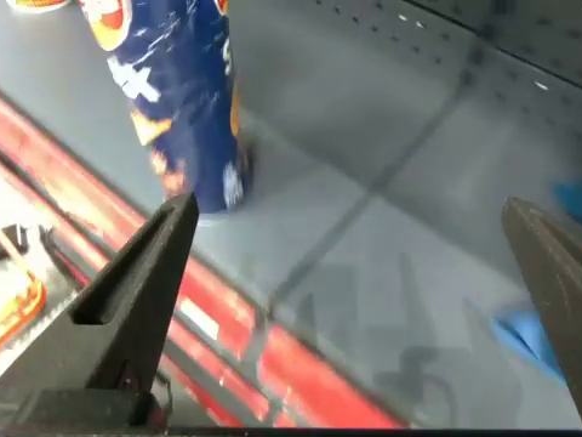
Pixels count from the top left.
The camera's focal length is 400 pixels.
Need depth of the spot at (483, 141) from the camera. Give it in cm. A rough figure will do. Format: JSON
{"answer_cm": 36}
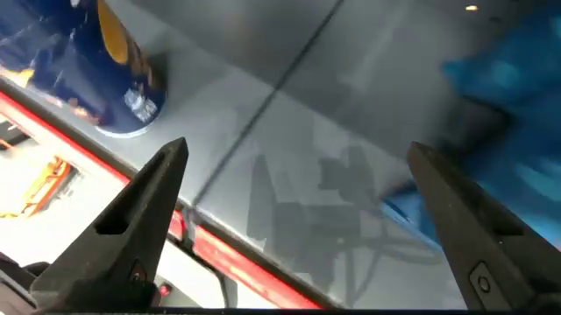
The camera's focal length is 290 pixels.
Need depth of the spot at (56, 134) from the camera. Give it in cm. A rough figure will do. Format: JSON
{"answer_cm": 24}
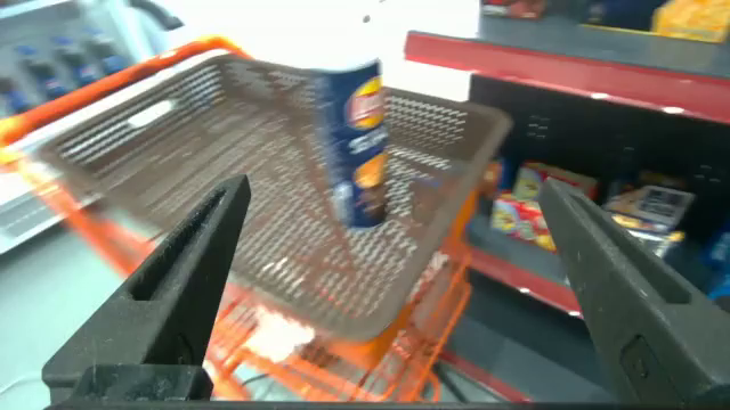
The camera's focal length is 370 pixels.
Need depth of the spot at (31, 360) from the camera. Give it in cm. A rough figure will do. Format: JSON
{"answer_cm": 111}
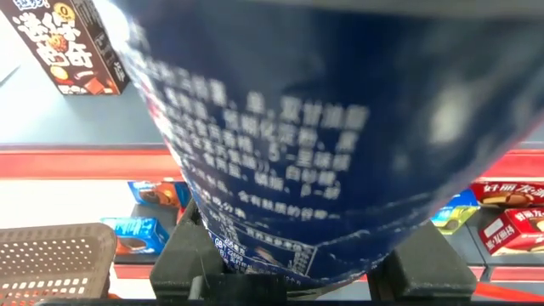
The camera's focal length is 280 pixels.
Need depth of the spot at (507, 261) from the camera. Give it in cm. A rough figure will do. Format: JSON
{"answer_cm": 62}
